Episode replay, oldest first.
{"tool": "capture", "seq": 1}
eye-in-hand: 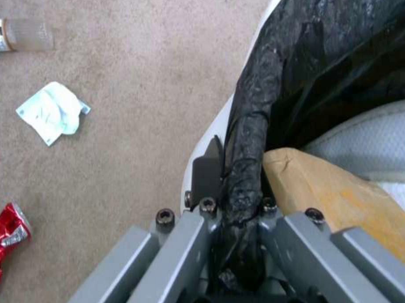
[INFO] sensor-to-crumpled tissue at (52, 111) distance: 17.5 in.
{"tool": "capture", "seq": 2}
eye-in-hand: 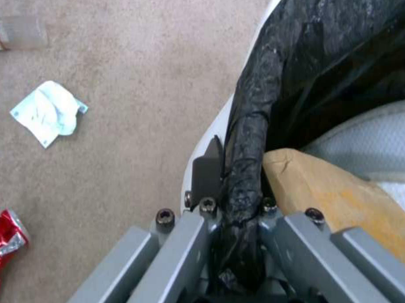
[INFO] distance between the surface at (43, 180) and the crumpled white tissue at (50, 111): 4.1 in.
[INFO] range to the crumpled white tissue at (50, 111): 16.9 in.
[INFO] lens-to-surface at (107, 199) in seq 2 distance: 16.3 in.
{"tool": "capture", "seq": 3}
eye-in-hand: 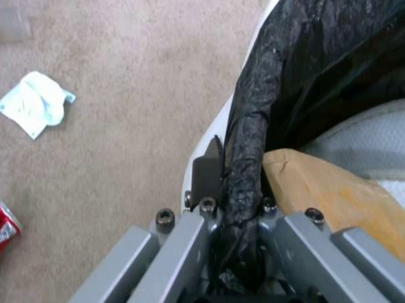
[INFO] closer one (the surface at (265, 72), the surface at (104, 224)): The surface at (265, 72).
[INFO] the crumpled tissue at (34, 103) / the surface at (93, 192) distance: 7.2 in.
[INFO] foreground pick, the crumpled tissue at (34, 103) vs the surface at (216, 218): The surface at (216, 218).
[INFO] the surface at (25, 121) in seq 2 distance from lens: 16.7 in.
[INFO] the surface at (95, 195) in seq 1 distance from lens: 16.7 in.
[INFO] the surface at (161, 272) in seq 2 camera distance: 2.6 in.
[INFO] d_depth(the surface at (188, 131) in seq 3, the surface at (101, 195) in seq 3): 3.4 in.
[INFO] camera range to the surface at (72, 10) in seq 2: 22.0 in.
